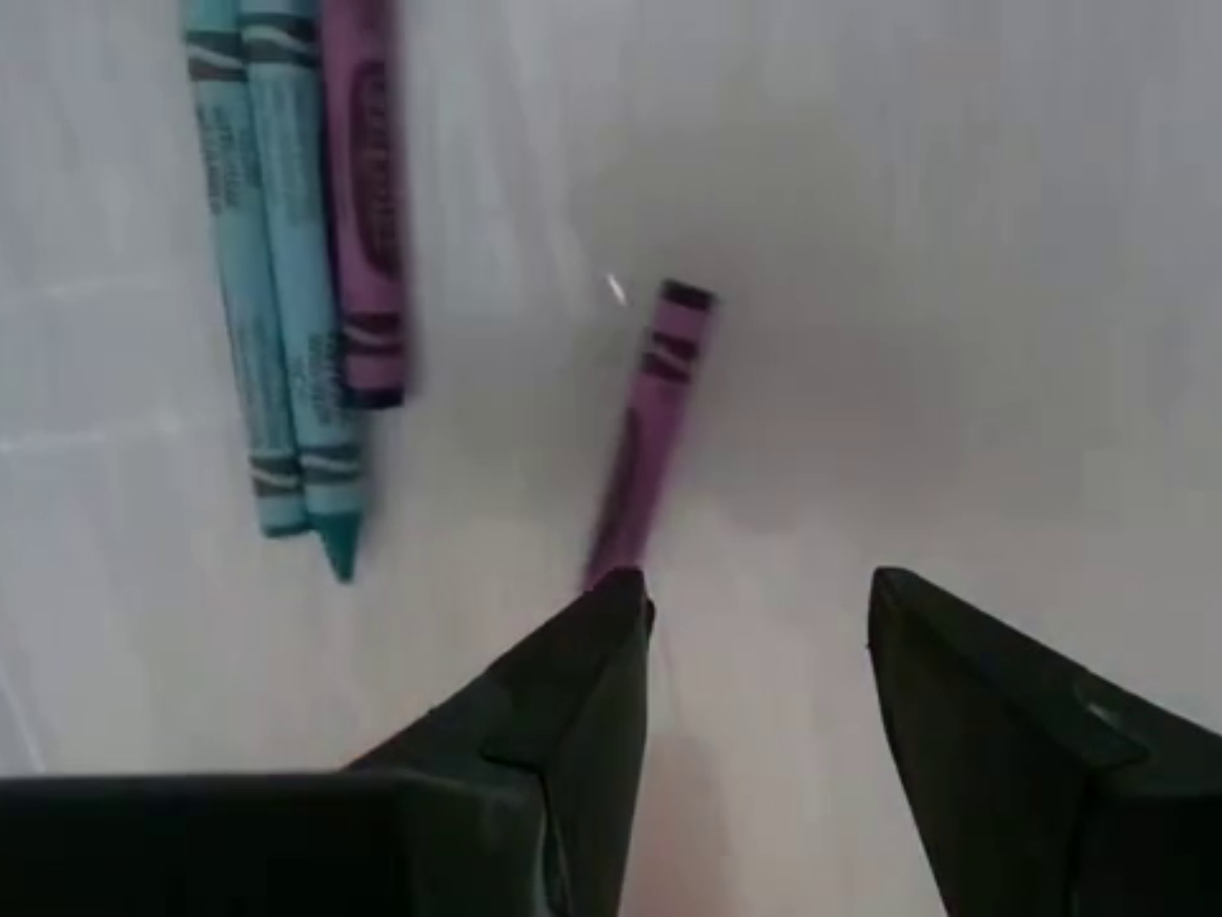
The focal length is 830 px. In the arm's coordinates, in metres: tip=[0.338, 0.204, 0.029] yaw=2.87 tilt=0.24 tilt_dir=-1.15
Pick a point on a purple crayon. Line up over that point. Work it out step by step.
Purple crayon: pixel (642, 436)
Going straight down, the gripper lands at: (769, 556)
Gap right in the image ≈ -0.020 m
Gap up in the image ≈ 0.020 m
Image right, in the arm's axes = (cos(yaw), sin(yaw)) = (cos(2.87), sin(2.87)) = (-0.963, 0.268)
Image up, in the arm's axes = (-sin(yaw), cos(yaw)) = (-0.268, -0.963)
Move = gap right × image right + gap up × image up = -0.020 × (-0.963, 0.268) + 0.020 × (-0.268, -0.963) = (0.014, -0.025) m
Goal = tip + move = (0.338, 0.204) + (0.014, -0.025) = (0.352, 0.179) m
Length of the move = √(0.014² + (-0.025)²) = 0.029 m
Lined up before moving (within 0.02 m)? 0.029 ≥ 0.02, so no
